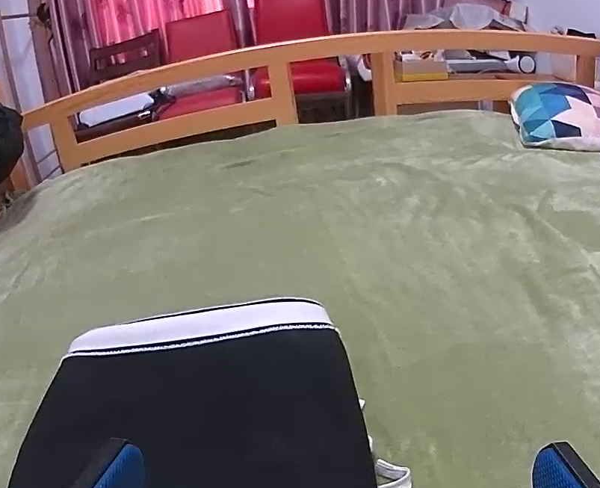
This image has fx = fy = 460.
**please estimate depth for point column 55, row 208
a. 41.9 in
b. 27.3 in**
a

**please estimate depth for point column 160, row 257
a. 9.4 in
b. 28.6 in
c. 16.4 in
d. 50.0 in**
b

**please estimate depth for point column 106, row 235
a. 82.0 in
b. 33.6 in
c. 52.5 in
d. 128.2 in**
b

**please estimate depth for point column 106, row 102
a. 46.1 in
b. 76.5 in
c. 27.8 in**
a

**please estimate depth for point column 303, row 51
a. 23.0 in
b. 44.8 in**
b

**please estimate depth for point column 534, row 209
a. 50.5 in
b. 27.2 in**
b

